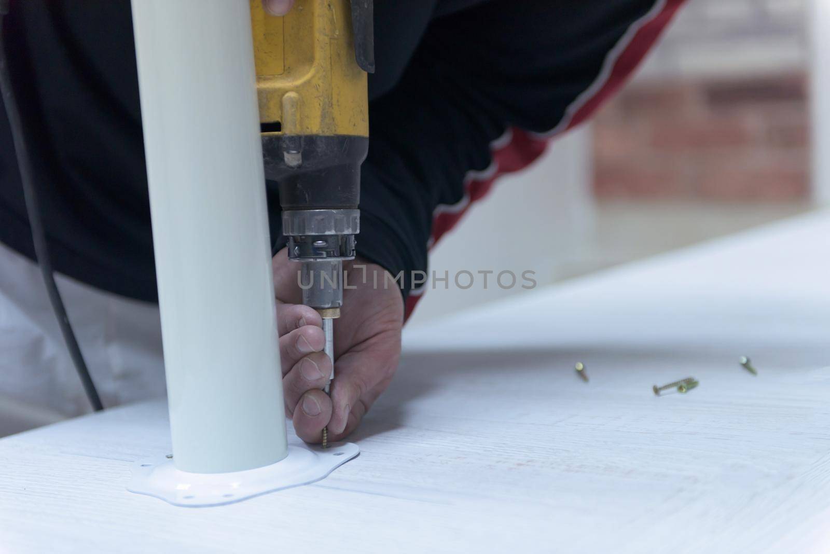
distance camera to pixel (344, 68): 751 millimetres
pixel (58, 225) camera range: 1053 millimetres
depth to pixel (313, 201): 761 millimetres
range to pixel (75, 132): 1021 millimetres
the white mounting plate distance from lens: 707 millimetres
